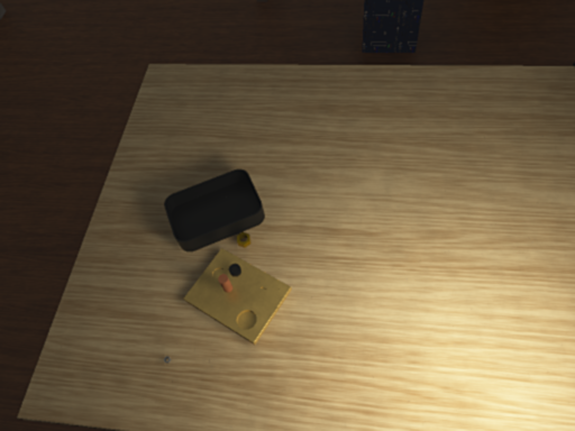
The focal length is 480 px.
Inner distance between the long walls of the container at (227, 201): 5.7 inches
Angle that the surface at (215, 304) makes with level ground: 0°
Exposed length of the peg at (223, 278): 2.1 inches
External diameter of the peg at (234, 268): 1.1 inches
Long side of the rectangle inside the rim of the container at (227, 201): 8.7 inches
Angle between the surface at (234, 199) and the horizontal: 0°
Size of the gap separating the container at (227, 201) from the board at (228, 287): 1.2 inches
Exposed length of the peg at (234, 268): 0.6 inches
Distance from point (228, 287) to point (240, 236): 5.8 inches
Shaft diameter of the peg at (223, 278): 0.9 inches
